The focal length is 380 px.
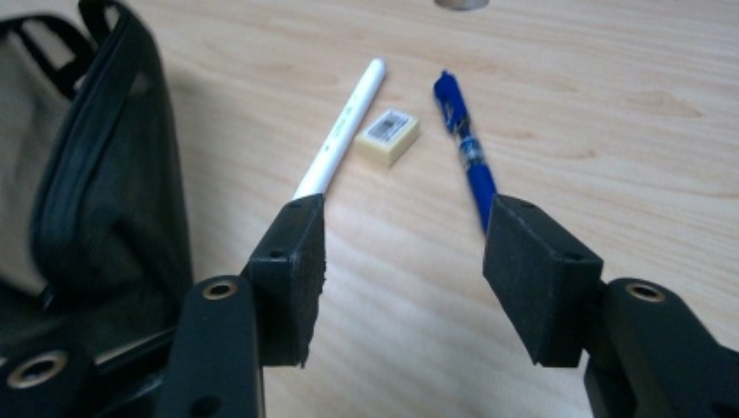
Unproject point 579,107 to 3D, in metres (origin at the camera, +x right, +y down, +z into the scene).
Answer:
(0.128, -0.062, 0.229)

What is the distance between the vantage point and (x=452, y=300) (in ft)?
0.499

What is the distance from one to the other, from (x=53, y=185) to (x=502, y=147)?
0.648 feet

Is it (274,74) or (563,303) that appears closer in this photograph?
(563,303)

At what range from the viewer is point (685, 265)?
0.511 feet

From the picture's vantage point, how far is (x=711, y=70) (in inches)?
9.64

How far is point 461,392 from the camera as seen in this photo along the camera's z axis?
130mm

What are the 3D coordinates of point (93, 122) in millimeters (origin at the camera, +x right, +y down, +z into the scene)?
(-96, -30, 131)

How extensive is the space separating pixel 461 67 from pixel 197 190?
0.192 meters

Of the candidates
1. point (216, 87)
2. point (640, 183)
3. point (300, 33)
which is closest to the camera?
point (640, 183)

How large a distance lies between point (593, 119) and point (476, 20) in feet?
0.484

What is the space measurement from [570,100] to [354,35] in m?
0.172

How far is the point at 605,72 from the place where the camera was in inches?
9.91

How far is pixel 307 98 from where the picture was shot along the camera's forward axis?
0.828ft

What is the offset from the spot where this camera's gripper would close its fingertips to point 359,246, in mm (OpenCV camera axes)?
(-13, 11, 59)

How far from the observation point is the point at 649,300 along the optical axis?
6.4 cm

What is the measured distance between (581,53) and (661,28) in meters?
0.075

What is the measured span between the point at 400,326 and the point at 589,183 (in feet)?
0.398

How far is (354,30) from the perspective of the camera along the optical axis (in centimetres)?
31.4

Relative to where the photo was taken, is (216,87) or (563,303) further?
(216,87)

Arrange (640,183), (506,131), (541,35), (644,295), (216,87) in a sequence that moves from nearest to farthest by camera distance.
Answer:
(644,295), (640,183), (506,131), (216,87), (541,35)

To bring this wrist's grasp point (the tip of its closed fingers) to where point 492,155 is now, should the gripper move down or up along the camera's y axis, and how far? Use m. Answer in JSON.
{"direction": "up", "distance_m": 0.035}

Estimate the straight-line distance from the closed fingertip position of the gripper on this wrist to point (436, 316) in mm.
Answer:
53

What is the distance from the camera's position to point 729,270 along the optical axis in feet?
0.502

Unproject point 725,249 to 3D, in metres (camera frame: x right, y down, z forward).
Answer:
(0.151, 0.018, 0.159)

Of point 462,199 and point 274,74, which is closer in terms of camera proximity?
point 462,199

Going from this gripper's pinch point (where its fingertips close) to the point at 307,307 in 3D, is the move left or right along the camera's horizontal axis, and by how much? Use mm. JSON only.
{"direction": "left", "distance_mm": 22}
